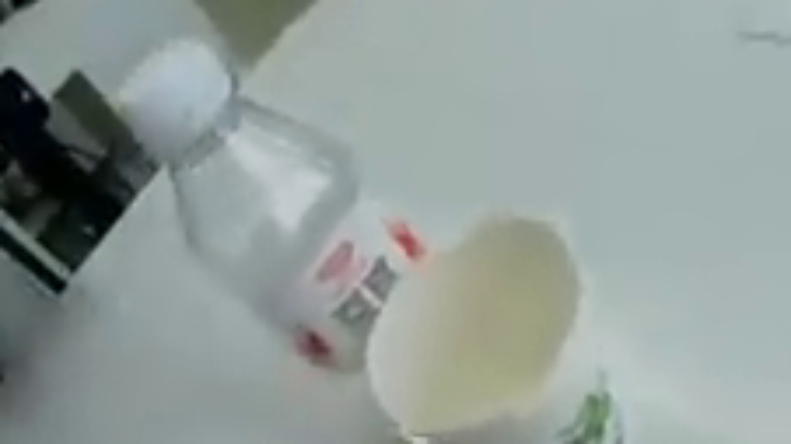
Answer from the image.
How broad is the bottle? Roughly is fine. 5 cm
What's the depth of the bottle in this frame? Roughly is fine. 21 cm
